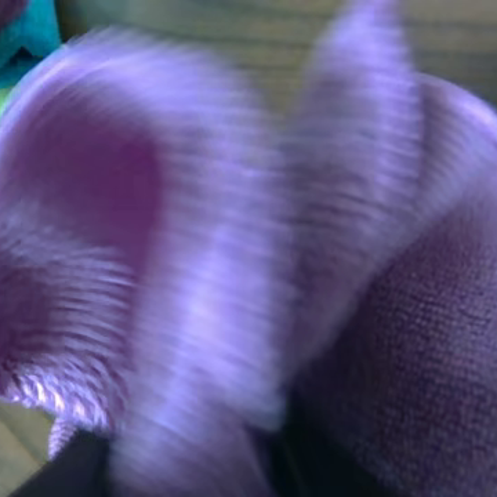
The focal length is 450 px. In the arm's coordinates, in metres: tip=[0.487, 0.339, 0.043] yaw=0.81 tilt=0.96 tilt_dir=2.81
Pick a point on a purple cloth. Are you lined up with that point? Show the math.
Purple cloth: pixel (481, 370)
Going straight down, the gripper lands at: (276, 420)
Offset right in the picture ≈ 0.055 m
Offset up in the picture ≈ 0.009 m
Picture right, in the arm's axes = (cos(yaw), sin(yaw)) = (cos(0.81), sin(0.81)) = (0.689, 0.724)
Picture up, in the arm's axes = (-sin(yaw), cos(yaw)) = (-0.724, 0.689)
Move = offset right × picture right + offset up × picture up = 0.055 × (0.689, 0.724) + 0.009 × (-0.724, 0.689) = (0.031, 0.046) m
New position = tip + move = (0.487, 0.339) + (0.031, 0.046) = (0.518, 0.385) m
Length of the move = √(0.031² + 0.046²) = 0.055 m
Lined up (within 0.02 m)? 0.055 ≥ 0.02, so no
